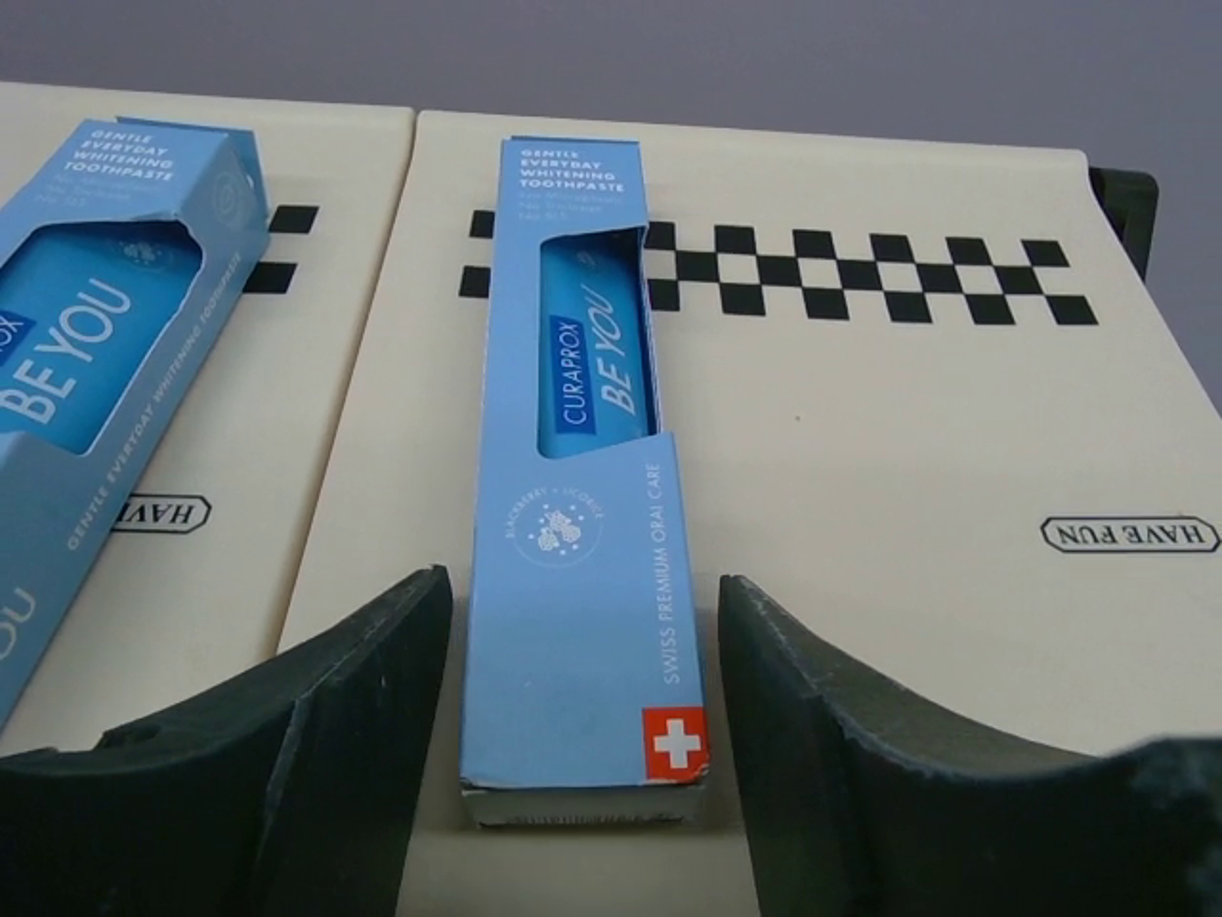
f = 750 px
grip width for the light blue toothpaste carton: 36 millimeters
